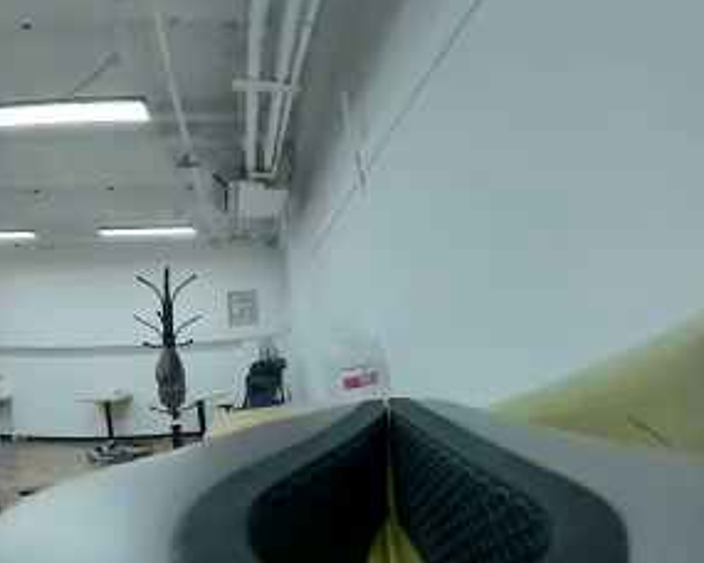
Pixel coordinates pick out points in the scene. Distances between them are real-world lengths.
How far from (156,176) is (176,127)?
1.11 m

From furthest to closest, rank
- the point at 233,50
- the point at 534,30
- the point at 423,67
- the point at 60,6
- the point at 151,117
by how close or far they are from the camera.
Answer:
the point at 151,117
the point at 233,50
the point at 60,6
the point at 423,67
the point at 534,30

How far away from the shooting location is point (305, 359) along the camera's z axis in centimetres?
462.9

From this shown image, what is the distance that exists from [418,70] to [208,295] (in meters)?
5.23

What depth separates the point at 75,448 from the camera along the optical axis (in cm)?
453.8

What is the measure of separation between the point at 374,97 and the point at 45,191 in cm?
462.1

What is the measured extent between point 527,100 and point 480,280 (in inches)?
20.75

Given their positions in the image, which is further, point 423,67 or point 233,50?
point 233,50

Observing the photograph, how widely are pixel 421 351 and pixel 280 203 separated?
2.94m

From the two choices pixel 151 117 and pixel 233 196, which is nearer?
pixel 151 117

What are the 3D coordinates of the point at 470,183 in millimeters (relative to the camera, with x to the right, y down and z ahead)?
(356, -288, 1054)

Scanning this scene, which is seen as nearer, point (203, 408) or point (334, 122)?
point (334, 122)

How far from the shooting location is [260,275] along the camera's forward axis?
236.95 inches

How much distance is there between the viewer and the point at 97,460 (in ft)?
13.06

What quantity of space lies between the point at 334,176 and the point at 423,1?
1.45 m

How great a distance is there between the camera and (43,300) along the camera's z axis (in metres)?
4.89

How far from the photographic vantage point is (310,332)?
4.06 m

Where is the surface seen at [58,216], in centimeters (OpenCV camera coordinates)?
(-412.6, -78.6, 444.9)

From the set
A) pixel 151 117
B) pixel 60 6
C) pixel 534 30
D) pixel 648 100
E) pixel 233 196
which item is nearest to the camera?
pixel 648 100

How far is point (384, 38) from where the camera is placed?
1.50m

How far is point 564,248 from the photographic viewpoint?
2.438 feet

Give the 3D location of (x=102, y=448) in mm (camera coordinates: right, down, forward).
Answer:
(-3204, 2236, 4272)

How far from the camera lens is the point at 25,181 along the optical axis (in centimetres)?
363.2
